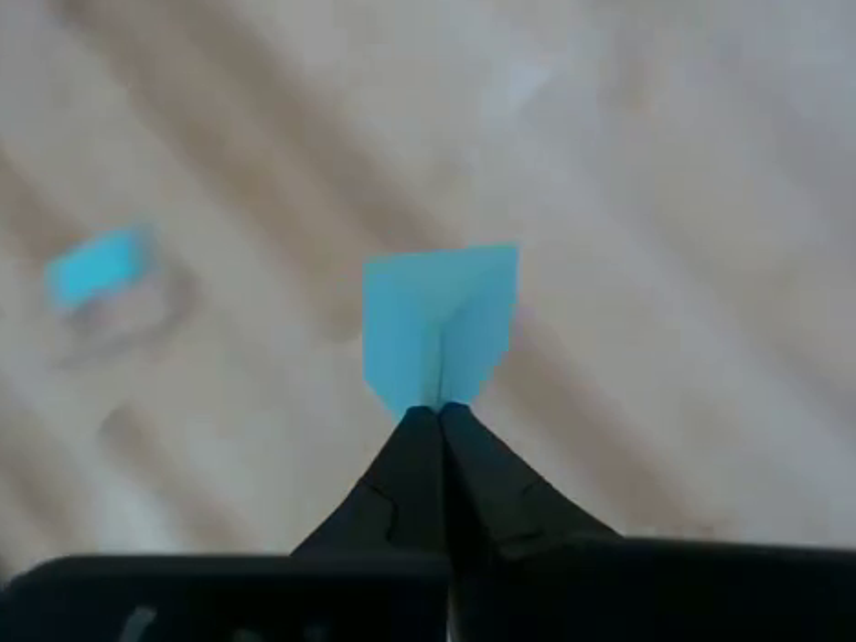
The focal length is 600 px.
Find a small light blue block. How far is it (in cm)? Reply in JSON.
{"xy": [103, 266], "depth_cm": 36.0}
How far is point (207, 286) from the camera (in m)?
0.359
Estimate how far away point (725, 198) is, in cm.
28.2
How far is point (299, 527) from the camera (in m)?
0.366
